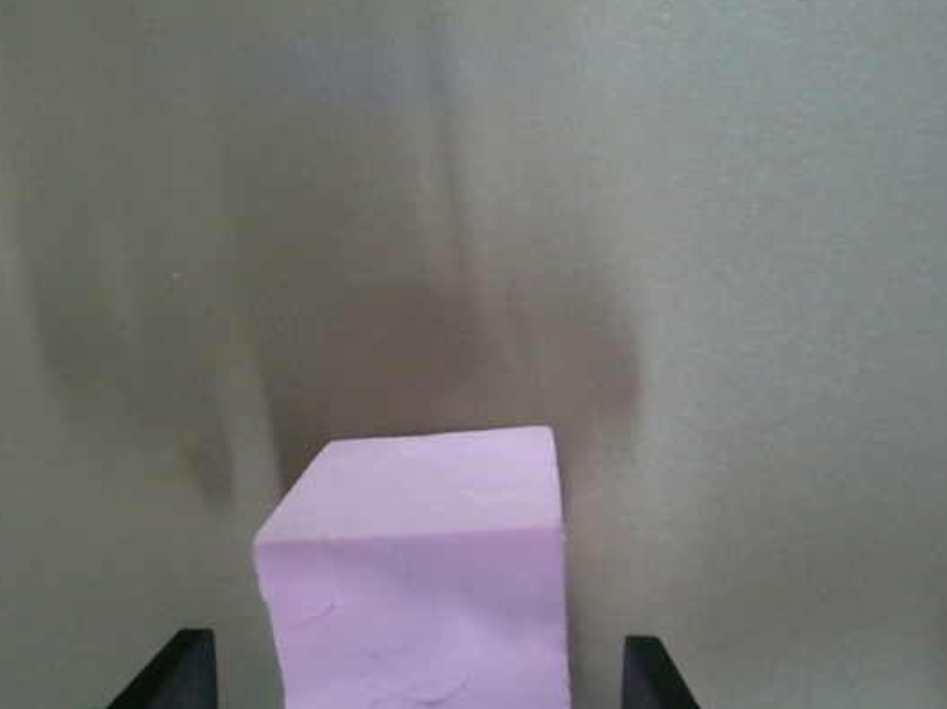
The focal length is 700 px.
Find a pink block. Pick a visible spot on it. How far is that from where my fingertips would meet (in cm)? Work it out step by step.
Where the fingertips would meet: pixel (421, 671), depth ≈ 16.4 cm
Pink block: pixel (410, 558), depth ≈ 13.5 cm
Ahead = object depth - fingertip depth = 13.5 - 16.4 = -2.9 cm
Right of the fingertips ≈ 0.0 cm
Down from the fingertips ≈ -3.3 cm
Total distance = sqrt(ahead^2 + right^2 + down^2) = sqrt((-2.9)^2 + 0.0^2 + (-3.3)^2) = 4.4 cm
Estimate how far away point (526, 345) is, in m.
0.18
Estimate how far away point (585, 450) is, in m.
0.19
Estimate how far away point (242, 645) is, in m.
0.22
